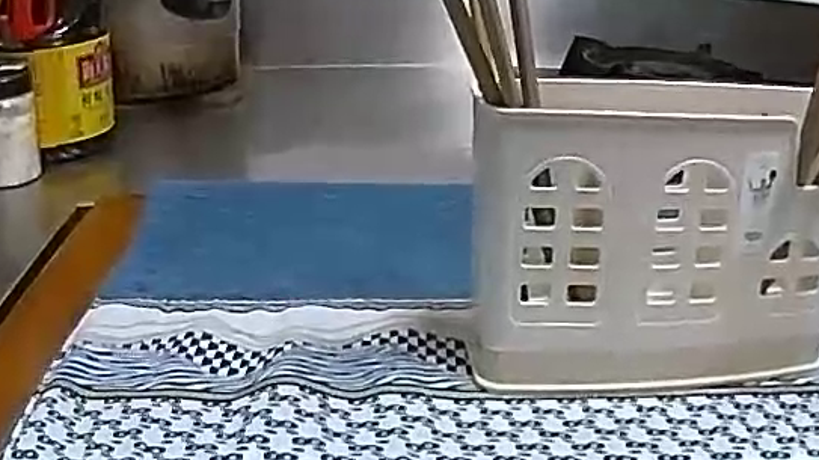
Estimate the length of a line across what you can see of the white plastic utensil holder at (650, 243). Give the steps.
Real size ≈ 15.7 cm
Opposite edges: (662, 389), (664, 83)
Apparent size = √((664 - 662)² + (389 - 83)²) = 306 px
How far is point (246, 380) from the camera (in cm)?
46.0
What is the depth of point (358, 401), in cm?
44.9
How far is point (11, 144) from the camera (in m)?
0.754
